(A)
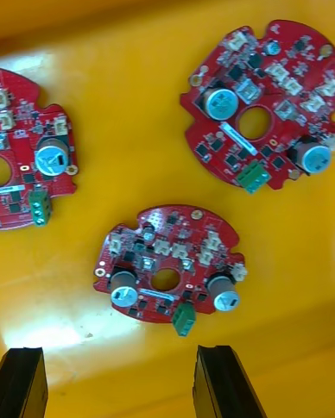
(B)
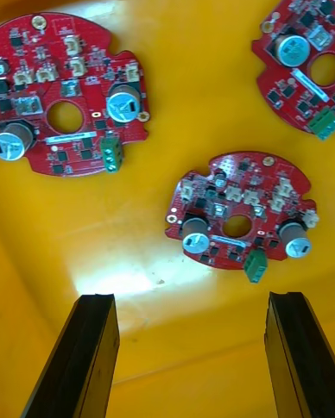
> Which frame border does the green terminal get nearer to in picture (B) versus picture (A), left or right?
right
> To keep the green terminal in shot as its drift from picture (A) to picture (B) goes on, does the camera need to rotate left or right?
right
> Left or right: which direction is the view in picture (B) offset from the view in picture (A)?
left
